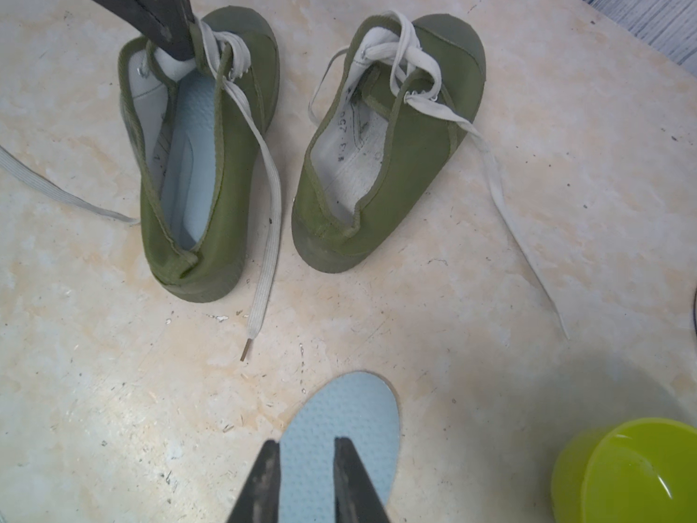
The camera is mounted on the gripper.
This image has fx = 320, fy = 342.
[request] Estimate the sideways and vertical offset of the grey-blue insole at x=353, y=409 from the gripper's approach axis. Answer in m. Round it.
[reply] 0.03 metres to the right, then 0.10 metres down
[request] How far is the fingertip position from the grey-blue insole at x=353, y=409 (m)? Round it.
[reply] 0.15 metres
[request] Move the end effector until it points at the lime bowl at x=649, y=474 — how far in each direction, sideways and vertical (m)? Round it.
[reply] 0.24 metres to the right, then 0.13 metres down
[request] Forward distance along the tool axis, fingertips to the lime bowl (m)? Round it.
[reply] 0.07 metres
